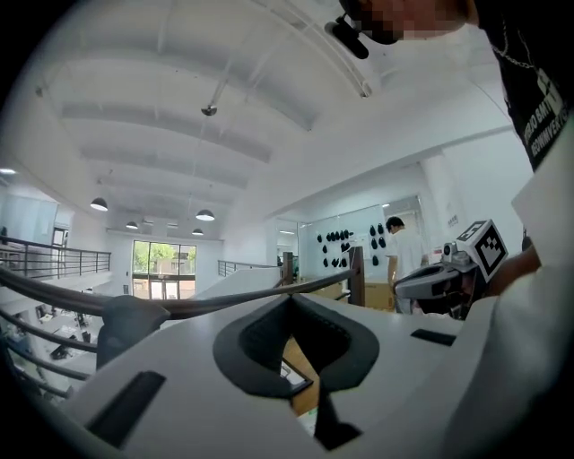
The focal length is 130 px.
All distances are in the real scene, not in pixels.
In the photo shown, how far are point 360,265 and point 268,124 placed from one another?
113.76 inches

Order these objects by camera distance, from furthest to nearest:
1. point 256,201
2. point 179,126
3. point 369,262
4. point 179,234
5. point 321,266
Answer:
point 179,234, point 321,266, point 256,201, point 369,262, point 179,126

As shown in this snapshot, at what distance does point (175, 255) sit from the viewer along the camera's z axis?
15.934 feet

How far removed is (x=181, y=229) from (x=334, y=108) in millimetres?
6392

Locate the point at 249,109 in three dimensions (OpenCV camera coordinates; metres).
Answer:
(-0.689, -2.102, 1.889)

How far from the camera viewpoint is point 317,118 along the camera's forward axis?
6.770ft

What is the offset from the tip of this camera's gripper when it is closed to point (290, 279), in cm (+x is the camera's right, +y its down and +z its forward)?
(1.7, 91.7, 237.3)

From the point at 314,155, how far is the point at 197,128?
8.010 ft

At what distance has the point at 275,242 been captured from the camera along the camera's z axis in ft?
11.814

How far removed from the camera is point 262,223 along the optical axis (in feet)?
11.314

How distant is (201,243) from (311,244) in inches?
181.57

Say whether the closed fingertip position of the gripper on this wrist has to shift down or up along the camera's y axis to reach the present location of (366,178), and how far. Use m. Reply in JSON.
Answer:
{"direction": "up", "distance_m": 0.712}

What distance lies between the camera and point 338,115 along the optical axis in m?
1.745

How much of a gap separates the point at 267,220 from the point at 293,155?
1.760 metres

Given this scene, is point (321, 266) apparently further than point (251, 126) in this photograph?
Yes

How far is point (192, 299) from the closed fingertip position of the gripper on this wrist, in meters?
0.582

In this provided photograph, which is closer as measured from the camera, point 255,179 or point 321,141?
point 321,141

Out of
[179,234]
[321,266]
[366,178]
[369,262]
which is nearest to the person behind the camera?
[366,178]

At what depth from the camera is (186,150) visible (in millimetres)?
2532

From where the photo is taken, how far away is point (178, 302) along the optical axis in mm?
410

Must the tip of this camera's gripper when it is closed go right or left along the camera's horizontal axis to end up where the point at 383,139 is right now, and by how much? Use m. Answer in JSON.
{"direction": "right", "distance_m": 1.114}

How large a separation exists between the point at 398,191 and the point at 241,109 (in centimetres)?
351.3

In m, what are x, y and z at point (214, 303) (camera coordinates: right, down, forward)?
(-0.316, 0.322, 0.493)

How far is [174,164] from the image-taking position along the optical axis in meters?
2.832

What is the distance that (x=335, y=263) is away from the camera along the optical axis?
367.0cm

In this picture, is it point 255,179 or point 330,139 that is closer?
point 330,139

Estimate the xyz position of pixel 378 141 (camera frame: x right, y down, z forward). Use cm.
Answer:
(108.0, -105.9, 129.6)
